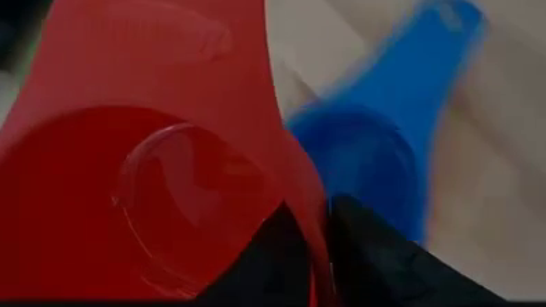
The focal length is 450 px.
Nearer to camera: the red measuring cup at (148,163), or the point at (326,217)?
It's the point at (326,217).
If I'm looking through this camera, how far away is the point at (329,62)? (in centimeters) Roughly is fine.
The depth is 26 centimeters.
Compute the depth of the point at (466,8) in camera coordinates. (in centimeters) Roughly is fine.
It's 23 centimeters away.
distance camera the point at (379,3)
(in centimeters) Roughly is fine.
25 centimeters or so.
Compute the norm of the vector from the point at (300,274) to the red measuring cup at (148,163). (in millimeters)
Just about 82 millimeters.
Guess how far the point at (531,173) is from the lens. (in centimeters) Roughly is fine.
About 21 centimeters.
